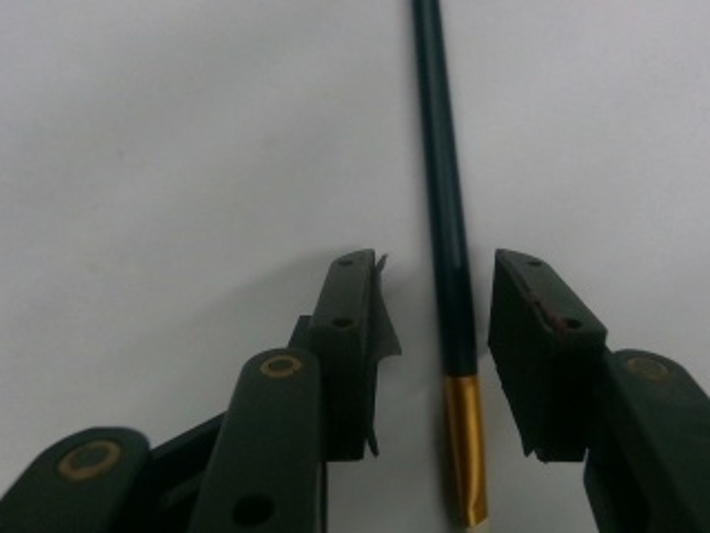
Along the viewing direction, how far away is the thin brush at (449,223)?
A. 0.224 m
B. 0.106 m
C. 0.050 m
D. 0.476 m
Answer: B. 0.106 m
Distance of the thin brush at (449,223) relative to the spot at pixel (586,216)?
A. 0.032 m
B. 0.056 m
Answer: A. 0.032 m
How much distance separates the camera from the spot at pixel (464,227)?
A. 0.073 m
B. 0.158 m
C. 0.107 m
D. 0.234 m
Answer: C. 0.107 m
Need depth of the spot at pixel (586,216) from the camera.
A. 0.107 m
B. 0.056 m
Answer: A. 0.107 m
Depth of the spot at pixel (34,363) from the viewer?
A. 0.112 m
B. 0.054 m
Answer: A. 0.112 m
